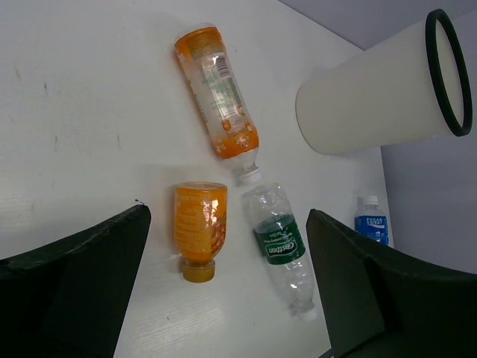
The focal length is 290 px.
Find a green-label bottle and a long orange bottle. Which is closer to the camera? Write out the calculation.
Green-label bottle: at (282, 247), depth ~ 42.6 cm
Long orange bottle: at (218, 92), depth ~ 38.0 cm
Depths: 38.0 < 42.6
Closer to the camera: long orange bottle
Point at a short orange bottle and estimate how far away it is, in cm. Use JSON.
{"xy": [200, 224], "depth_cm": 32.8}
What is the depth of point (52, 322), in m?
0.07
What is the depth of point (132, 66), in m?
0.36
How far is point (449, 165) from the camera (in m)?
0.74
